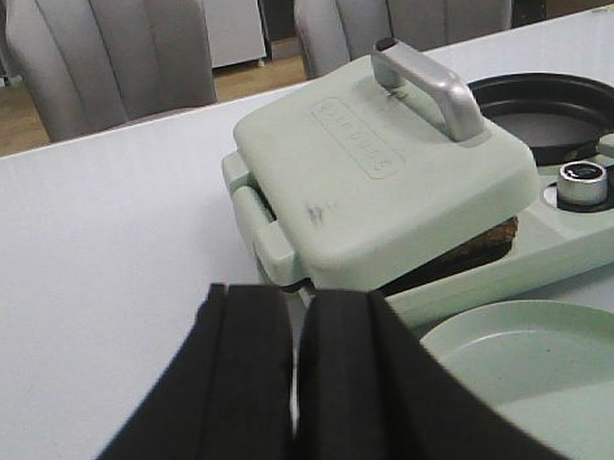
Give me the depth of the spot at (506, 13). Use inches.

52.4in.

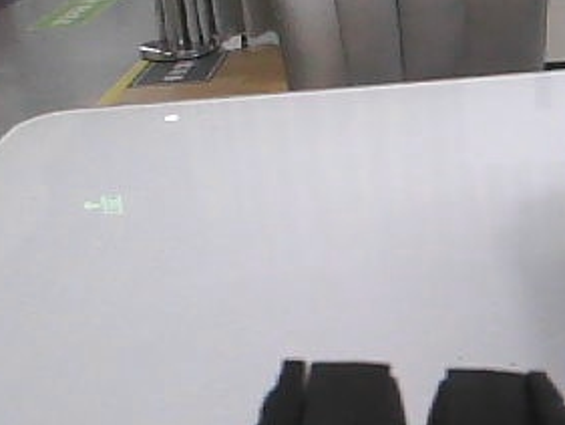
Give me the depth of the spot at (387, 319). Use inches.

20.2in.

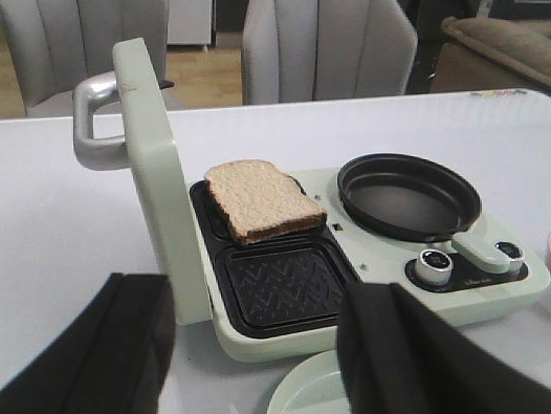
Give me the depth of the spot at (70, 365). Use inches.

3.2in.

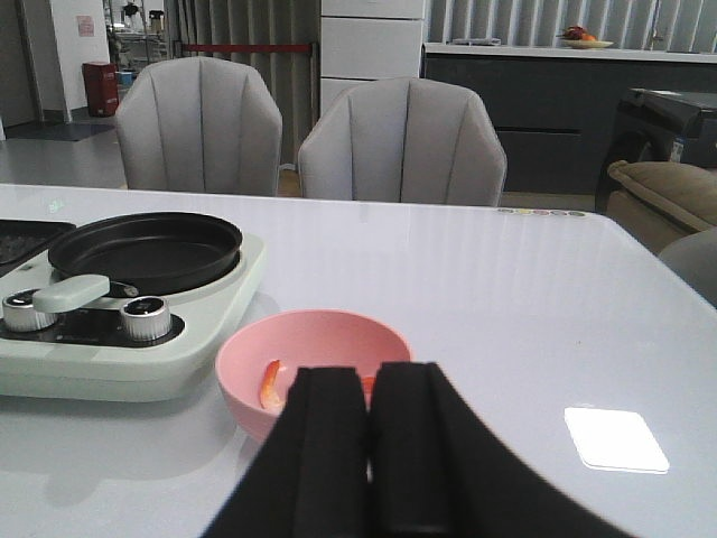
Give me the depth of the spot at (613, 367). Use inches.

19.1in.

